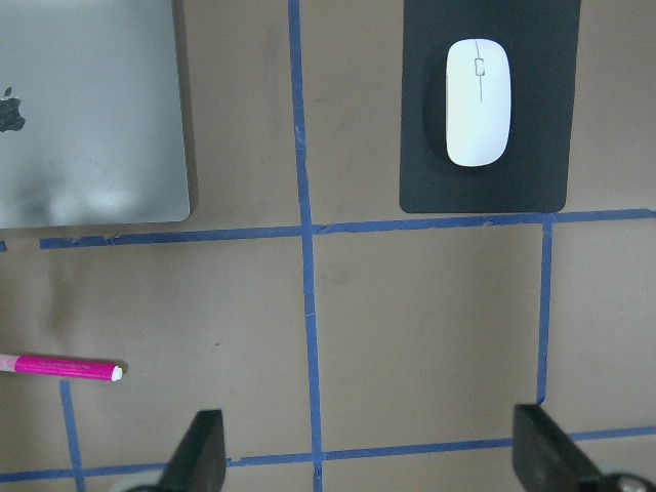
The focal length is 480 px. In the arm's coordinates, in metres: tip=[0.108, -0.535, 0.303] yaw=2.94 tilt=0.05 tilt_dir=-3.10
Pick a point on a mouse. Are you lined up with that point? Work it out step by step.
Mouse: pixel (479, 94)
Spot straight below the gripper: (326, 274)
Offset right in the picture ≈ 0.137 m
Offset up in the picture ≈ 0.164 m
Picture right, in the arm's axes = (cos(yaw), sin(yaw)) = (cos(2.94), sin(2.94)) = (-0.980, 0.200)
Picture up, in the arm's axes = (-sin(yaw), cos(yaw)) = (-0.200, -0.980)
Move = offset right · picture right + offset up · picture up = 0.137 · (-0.980, 0.200) + 0.164 · (-0.200, -0.980) = (-0.167, -0.133) m
New position = tip + move = (0.108, -0.535) + (-0.167, -0.133) = (-0.059, -0.668) m
Distance to move = √((-0.167)² + (-0.133)²) = 0.213 m
Lined up (within 0.02 m)? 0.213 ≥ 0.02, so no
